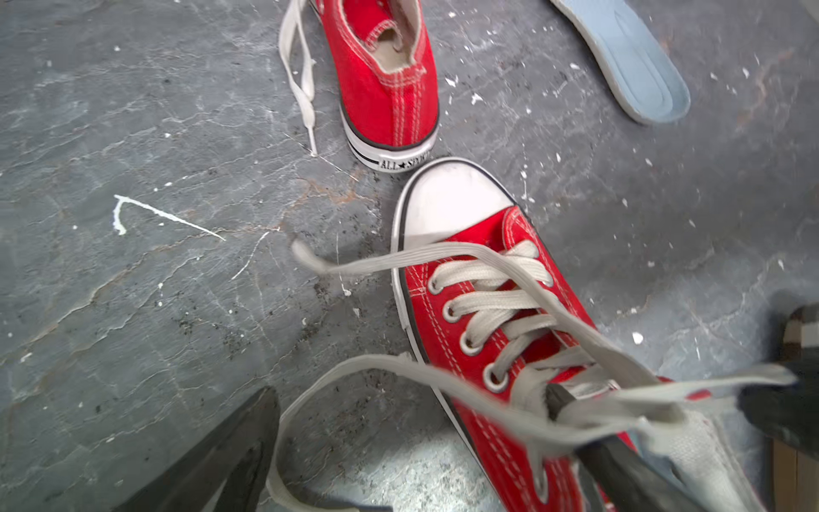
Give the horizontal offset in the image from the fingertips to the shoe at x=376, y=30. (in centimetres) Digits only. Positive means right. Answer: -2.2
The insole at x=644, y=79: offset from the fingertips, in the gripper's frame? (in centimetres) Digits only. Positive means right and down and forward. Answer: 21.7, -9.6, 23.7
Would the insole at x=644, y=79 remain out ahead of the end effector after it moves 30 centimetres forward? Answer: no
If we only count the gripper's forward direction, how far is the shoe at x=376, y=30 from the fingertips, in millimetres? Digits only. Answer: 174
